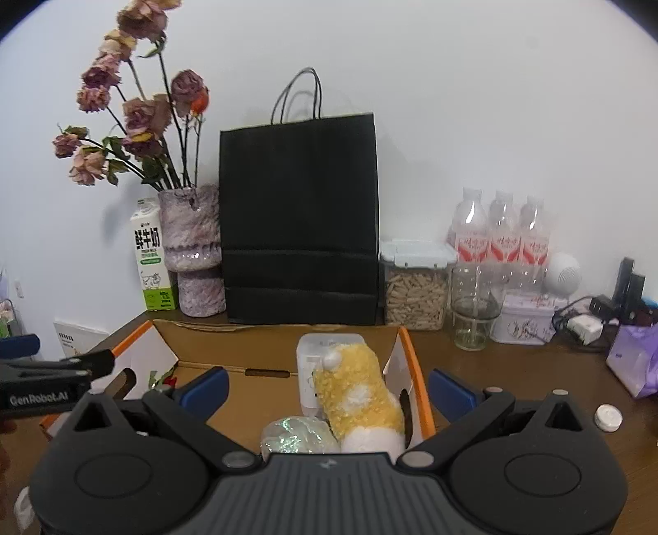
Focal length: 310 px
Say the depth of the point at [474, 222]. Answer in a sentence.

It's about 45.7cm away.

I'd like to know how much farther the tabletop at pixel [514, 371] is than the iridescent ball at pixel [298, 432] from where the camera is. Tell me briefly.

14.5cm behind.

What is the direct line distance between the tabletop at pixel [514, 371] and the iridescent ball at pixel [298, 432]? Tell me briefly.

approx 31.2cm

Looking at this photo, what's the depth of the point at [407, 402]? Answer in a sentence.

The point at [407, 402] sits about 25.9cm away.

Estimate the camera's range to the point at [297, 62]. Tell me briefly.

44.0cm from the camera.

